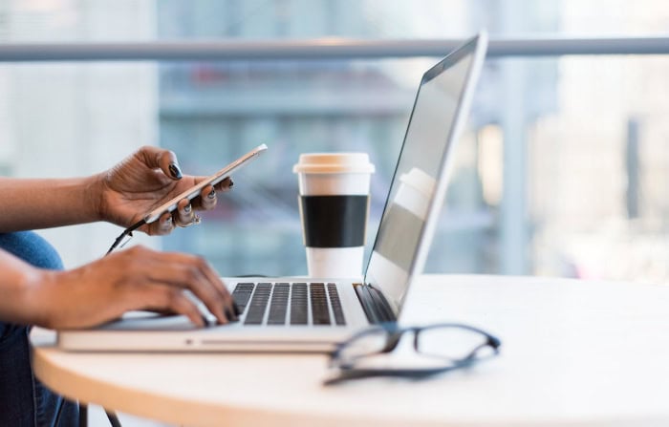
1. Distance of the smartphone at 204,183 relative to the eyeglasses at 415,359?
Approx. 311 millimeters.
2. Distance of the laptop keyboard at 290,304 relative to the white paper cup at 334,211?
Approx. 309 millimeters.
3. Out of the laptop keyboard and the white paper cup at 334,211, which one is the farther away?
The white paper cup.
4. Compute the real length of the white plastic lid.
Approx. 88 millimeters.
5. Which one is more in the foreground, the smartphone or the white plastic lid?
The smartphone.
